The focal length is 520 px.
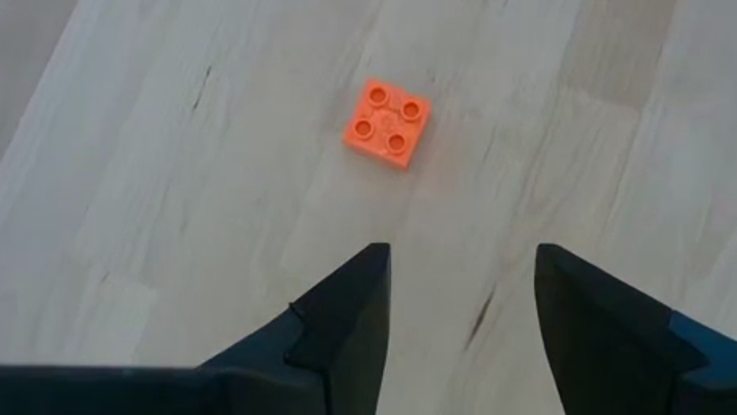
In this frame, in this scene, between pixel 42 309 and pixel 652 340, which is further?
pixel 42 309

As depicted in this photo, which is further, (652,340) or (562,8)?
(562,8)

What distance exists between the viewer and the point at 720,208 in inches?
9.55

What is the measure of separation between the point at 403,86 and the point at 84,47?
0.16 meters

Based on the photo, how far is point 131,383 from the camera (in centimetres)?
3.8

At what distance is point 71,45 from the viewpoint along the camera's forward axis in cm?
26.0

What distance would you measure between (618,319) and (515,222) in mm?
179

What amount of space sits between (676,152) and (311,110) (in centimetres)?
18.2

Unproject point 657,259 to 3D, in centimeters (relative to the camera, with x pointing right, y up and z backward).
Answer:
(14.0, -2.5, -24.2)

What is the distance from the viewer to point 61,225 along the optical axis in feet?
0.83

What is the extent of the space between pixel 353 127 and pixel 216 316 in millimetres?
107

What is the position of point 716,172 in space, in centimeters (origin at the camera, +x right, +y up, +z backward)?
(17.3, 1.7, -24.4)

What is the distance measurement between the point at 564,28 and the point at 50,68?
25.3 cm

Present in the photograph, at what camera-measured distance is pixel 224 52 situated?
0.26 m

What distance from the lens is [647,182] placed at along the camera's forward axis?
245mm

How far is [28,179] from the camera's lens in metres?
0.26

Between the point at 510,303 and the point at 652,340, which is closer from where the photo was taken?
the point at 652,340

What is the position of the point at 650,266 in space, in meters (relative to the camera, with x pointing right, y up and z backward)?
(0.136, -0.029, -0.242)

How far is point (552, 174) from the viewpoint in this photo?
0.25 meters

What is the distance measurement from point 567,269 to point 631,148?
186 millimetres

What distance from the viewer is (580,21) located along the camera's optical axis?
252mm
